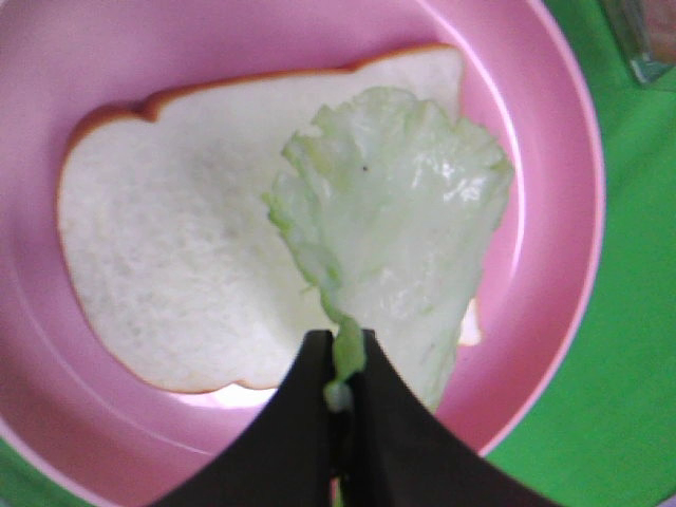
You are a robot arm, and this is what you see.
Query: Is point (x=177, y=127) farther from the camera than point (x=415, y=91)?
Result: No.
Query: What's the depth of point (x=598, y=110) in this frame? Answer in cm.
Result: 21.5 centimetres.
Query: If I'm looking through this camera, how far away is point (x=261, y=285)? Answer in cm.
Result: 16.4 centimetres.
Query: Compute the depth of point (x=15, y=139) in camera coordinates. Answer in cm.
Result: 14.7 centimetres.
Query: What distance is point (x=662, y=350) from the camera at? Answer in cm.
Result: 25.4 centimetres.
